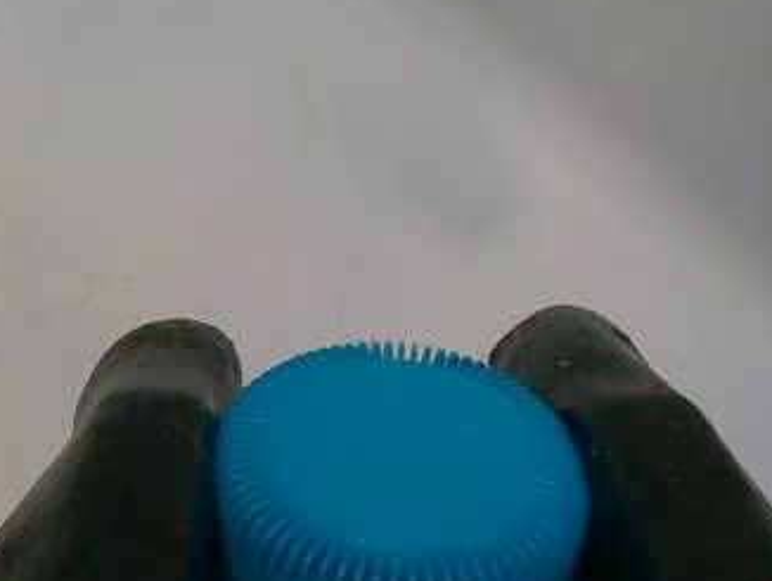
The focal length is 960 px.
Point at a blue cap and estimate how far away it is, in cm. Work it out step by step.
Pixel: (401, 489)
Edges: (223, 539), (581, 539)
Size in pixels = 581 - 223 = 358 px
True size ≈ 2.6 cm
Distance = focal length × true size / size in pixels = 960 × 2.6 / 358 = 7.0 cm
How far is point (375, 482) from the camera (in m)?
0.070
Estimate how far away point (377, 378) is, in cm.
7.9
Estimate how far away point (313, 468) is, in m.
0.071
